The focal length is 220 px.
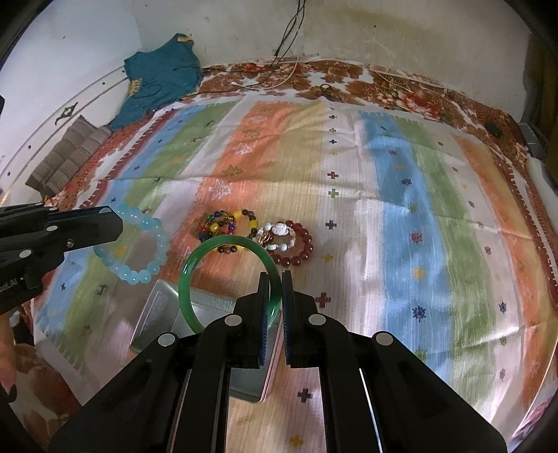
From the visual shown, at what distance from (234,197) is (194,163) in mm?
151

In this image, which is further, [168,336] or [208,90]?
[208,90]

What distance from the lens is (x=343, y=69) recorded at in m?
0.67

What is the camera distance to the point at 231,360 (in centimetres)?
6.6

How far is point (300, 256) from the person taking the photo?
280 millimetres

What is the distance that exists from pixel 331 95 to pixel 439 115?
1.373 ft

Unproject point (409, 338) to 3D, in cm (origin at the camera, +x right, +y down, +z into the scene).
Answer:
(16.3, 13.8, 20.4)

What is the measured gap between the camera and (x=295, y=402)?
0.17 metres

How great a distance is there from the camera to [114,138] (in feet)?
1.90

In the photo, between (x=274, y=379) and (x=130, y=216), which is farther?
(x=274, y=379)

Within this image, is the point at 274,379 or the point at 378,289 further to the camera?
the point at 378,289

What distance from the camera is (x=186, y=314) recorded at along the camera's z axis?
121 mm

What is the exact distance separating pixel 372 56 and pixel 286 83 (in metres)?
0.43

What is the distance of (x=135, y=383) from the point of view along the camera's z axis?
42 millimetres

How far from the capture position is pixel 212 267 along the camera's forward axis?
0.28 metres

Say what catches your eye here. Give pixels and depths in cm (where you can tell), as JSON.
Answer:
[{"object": "striped cloth", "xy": [401, 209], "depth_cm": 31.1}, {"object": "tin box", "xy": [164, 314], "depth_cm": 20.9}, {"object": "green jade bangle", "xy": [216, 244]}, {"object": "bracelet", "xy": [140, 244]}]

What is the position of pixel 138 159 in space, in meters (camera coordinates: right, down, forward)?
(-0.374, -0.185, 0.466)

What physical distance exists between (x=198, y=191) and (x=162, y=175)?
122 mm
